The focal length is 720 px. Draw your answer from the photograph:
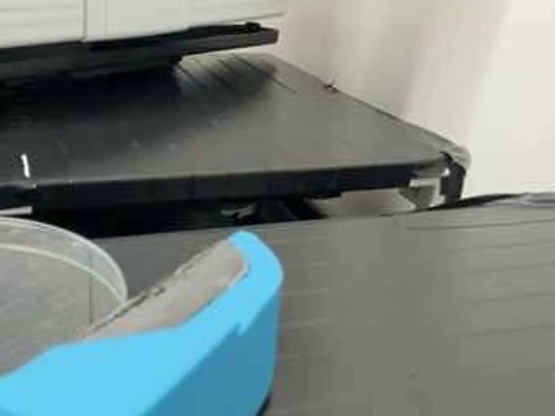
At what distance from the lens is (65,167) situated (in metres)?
0.30

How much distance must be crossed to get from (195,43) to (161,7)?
1.95 inches

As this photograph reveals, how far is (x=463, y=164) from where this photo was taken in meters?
0.36

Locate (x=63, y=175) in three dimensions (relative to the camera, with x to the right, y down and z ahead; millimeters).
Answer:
(-88, -13, 288)

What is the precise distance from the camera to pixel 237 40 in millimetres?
495

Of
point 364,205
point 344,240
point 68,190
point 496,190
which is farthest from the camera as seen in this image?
point 496,190

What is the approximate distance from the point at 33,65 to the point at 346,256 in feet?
0.72

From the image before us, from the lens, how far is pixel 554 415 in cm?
16.0

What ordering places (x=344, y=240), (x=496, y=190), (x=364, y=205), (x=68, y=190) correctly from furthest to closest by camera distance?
1. (x=496, y=190)
2. (x=364, y=205)
3. (x=68, y=190)
4. (x=344, y=240)

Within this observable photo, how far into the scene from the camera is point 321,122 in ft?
1.28

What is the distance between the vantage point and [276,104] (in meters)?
0.41

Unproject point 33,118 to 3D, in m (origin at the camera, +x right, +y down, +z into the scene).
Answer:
(-0.123, -0.046, 0.352)

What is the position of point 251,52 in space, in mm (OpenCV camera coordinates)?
(-19, -120, 548)

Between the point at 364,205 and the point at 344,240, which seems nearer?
the point at 344,240

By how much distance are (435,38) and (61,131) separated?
23.4 cm

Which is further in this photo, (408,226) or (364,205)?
(364,205)

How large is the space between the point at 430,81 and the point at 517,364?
30.3 centimetres

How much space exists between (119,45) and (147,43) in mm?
22

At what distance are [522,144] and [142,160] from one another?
0.21 m

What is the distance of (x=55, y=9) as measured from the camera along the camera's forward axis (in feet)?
1.15

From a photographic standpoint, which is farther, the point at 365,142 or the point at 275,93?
the point at 275,93

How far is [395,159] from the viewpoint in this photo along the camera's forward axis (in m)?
0.34

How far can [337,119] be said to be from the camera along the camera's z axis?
39.8 cm
